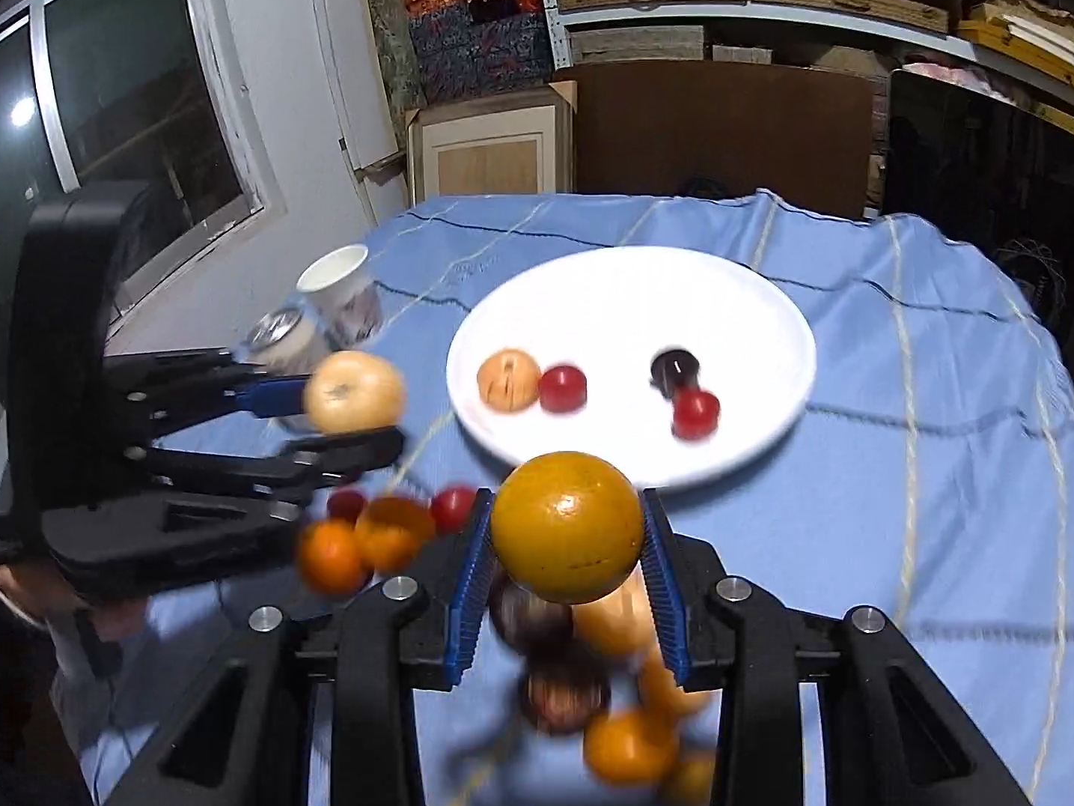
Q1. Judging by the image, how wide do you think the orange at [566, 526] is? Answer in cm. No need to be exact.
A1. 4 cm

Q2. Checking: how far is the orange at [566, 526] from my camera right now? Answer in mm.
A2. 97 mm

